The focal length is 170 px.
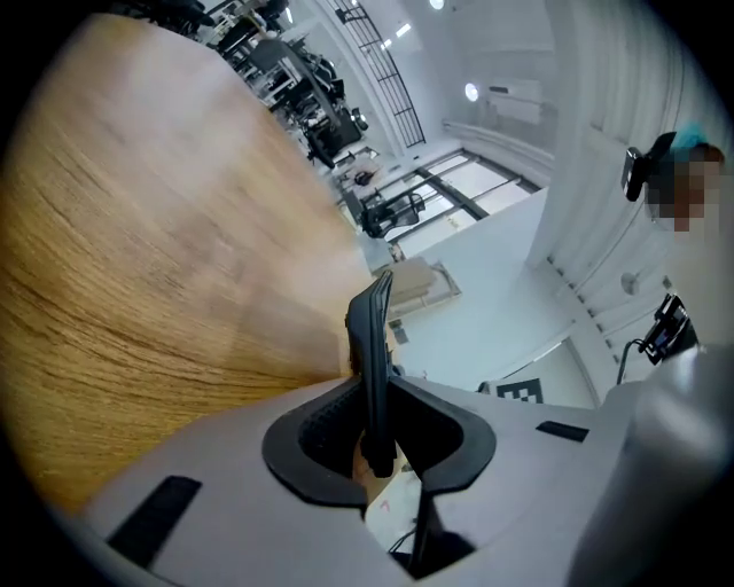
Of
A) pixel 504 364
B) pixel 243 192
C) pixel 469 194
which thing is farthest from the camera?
pixel 469 194

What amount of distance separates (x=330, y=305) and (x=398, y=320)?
2.687 meters

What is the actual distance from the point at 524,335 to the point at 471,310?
0.859 metres

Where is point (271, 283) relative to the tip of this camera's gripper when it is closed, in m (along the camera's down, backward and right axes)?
(-0.061, -0.046, -0.107)

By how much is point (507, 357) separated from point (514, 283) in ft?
3.688

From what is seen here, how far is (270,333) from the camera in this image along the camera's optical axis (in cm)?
12.9

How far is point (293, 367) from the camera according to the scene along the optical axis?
0.134 metres

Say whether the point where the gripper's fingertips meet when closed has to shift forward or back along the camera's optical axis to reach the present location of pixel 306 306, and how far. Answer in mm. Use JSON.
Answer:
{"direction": "forward", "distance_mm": 85}

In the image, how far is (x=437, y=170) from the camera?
468.8cm

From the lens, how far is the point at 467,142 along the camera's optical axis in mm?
4326

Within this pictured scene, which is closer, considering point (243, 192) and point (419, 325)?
point (243, 192)

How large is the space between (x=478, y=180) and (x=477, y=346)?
14.432ft

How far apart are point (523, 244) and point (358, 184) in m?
4.542

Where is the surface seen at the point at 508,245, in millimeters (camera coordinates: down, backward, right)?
(-788, -2533, 2361)

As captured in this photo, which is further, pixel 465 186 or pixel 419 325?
pixel 465 186

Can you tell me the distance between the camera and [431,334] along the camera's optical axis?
2.551 m

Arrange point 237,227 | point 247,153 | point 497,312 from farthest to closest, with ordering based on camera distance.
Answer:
point 497,312 > point 247,153 > point 237,227

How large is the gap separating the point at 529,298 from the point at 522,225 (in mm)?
1469

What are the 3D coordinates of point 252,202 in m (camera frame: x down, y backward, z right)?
(-0.112, -0.181, -0.151)

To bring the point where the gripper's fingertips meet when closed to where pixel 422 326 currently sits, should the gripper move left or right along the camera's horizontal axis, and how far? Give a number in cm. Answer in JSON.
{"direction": "right", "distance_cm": 78.0}

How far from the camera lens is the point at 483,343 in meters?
2.186

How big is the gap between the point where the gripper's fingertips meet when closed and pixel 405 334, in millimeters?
2730

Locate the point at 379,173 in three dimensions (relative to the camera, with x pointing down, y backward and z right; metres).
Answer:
(-3.591, -4.734, 0.198)

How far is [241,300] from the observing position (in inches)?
4.58

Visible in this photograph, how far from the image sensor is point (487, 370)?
79.48 inches

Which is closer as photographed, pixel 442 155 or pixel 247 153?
pixel 247 153

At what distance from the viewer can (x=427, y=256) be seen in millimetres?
3149
